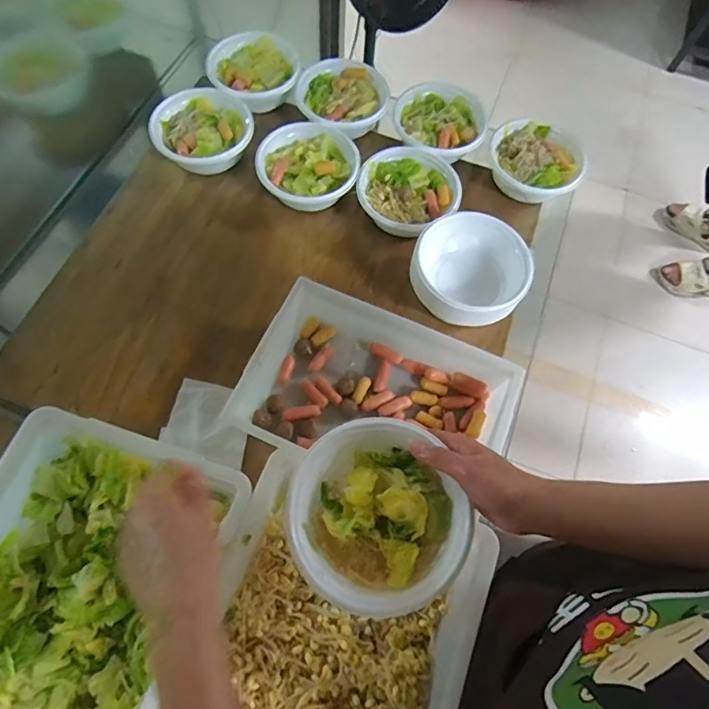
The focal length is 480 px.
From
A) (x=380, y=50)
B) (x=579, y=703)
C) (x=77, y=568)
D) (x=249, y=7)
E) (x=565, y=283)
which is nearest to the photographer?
(x=579, y=703)

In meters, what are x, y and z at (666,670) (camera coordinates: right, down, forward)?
(0.140, 0.142, 0.216)

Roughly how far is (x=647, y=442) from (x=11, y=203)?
1.856 meters

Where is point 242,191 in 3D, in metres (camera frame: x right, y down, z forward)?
(-0.199, -0.291, 0.862)

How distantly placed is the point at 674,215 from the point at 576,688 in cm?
209.7

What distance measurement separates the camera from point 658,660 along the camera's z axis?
0.732 feet

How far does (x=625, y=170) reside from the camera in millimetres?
1934

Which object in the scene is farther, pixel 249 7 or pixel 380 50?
pixel 380 50

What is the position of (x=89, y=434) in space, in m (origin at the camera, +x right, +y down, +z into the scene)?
(-0.321, 0.097, 0.585)

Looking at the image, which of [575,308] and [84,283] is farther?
[575,308]

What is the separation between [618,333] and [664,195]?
2.427 feet

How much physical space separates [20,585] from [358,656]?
1.333 feet

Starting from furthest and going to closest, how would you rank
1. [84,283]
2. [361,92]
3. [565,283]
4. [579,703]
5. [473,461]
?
[565,283], [361,92], [84,283], [473,461], [579,703]

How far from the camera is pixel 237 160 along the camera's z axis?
2.672 feet

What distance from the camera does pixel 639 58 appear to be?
2.009 metres

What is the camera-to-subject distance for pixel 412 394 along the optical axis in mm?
717

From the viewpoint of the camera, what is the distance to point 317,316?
0.732 m

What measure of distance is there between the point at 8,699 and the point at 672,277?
2.092 metres

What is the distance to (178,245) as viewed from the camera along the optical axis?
2.690ft

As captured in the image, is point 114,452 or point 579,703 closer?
point 579,703

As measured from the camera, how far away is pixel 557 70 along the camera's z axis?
6.680 ft

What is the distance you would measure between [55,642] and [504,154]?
3.205ft

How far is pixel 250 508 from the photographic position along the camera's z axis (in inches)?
22.12
